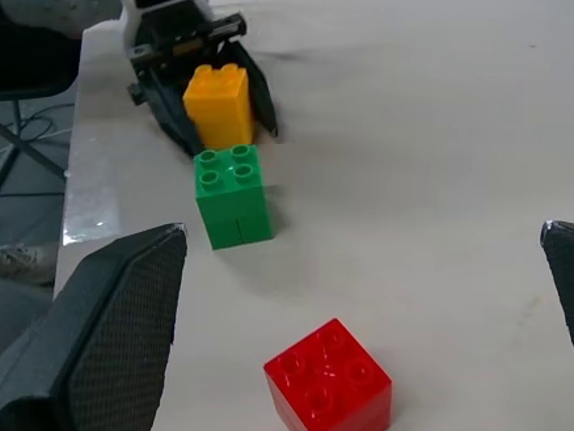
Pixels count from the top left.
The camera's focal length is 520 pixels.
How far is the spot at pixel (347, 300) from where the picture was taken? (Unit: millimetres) 228 millimetres.
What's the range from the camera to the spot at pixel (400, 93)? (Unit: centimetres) 34.0 centimetres.
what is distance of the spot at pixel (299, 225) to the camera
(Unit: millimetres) 264 millimetres.
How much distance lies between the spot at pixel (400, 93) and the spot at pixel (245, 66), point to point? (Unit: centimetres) 10.4 centimetres.
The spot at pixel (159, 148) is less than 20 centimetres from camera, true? Nope.
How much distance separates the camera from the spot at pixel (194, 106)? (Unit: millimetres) 295 millimetres.
